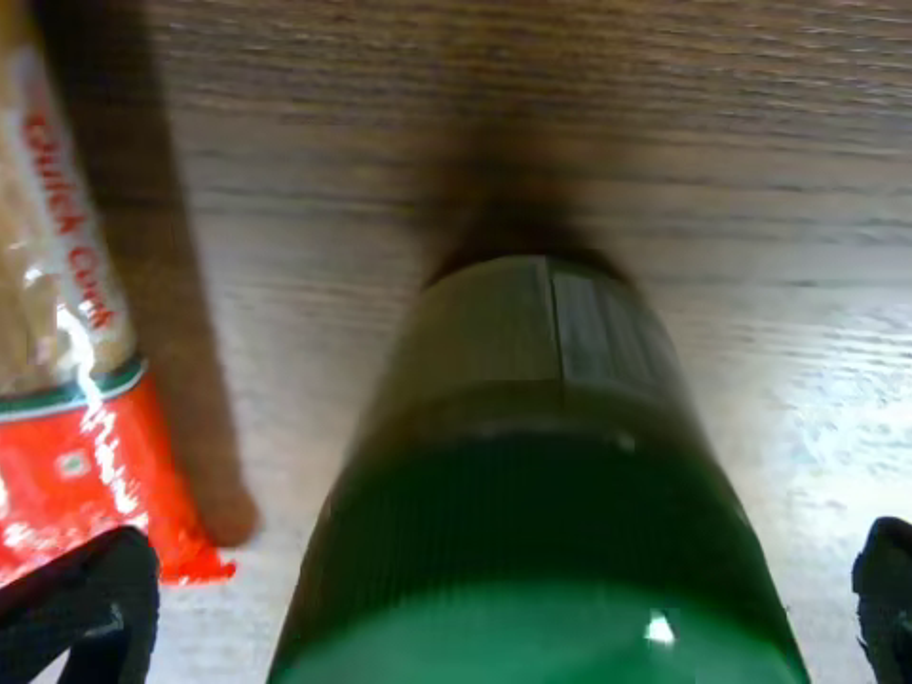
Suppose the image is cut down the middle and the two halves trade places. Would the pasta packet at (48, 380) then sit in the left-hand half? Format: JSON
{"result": "no"}
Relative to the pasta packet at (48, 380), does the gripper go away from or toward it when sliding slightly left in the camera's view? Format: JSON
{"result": "toward"}
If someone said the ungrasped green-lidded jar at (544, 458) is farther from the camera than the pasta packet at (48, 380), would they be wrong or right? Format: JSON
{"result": "wrong"}
